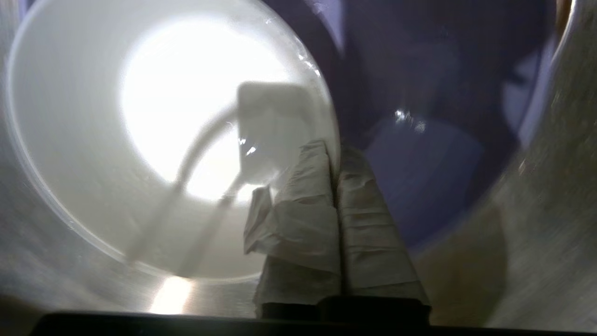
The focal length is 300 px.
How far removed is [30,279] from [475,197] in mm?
292

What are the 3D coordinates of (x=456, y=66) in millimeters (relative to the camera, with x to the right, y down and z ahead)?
(70, -46, 135)

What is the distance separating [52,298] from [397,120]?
0.845ft

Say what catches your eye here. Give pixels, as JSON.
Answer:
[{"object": "bowl", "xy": [140, 140]}, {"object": "lilac plate", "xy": [419, 186]}]

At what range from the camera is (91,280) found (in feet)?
0.68

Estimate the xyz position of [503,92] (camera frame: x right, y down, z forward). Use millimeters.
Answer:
(94, -36, 139)

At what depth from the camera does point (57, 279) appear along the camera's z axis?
8.08 inches

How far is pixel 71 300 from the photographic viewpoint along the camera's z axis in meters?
0.21

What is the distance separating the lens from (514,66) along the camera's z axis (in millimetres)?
133

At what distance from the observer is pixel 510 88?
0.14 metres

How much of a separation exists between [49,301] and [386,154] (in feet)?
0.82

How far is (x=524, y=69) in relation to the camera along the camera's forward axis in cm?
13.4

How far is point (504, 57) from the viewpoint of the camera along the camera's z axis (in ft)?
0.43

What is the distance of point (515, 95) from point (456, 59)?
0.04 metres

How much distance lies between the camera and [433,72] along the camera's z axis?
0.448ft
